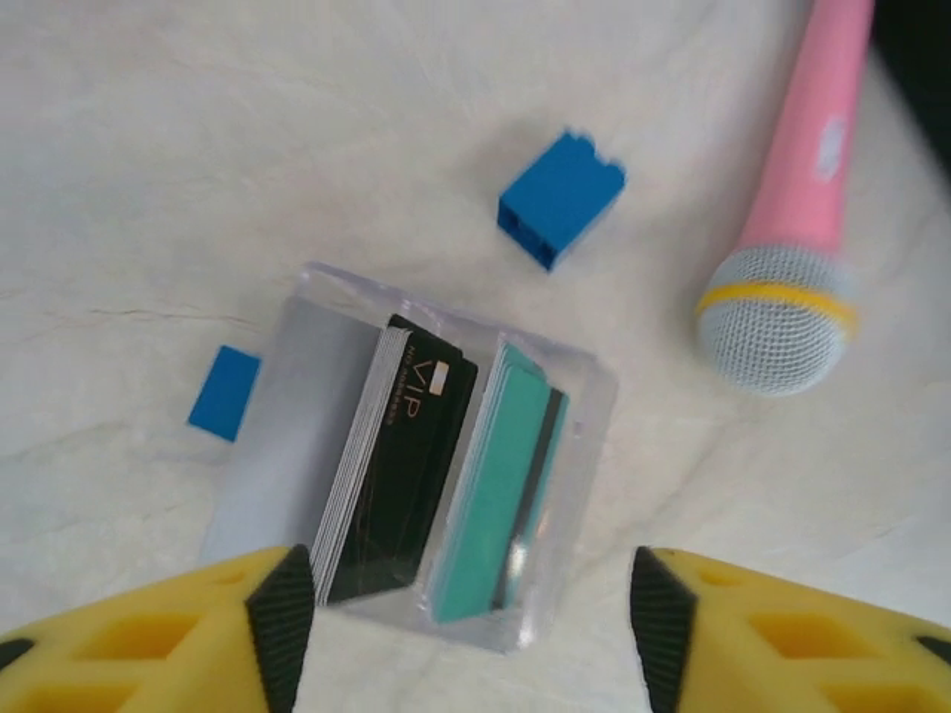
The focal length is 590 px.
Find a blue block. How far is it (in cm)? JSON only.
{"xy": [556, 199], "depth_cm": 21.8}
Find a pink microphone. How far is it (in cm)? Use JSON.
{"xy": [774, 312], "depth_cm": 19.7}
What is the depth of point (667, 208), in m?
0.250
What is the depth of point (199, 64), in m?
0.261
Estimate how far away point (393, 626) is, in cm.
23.2
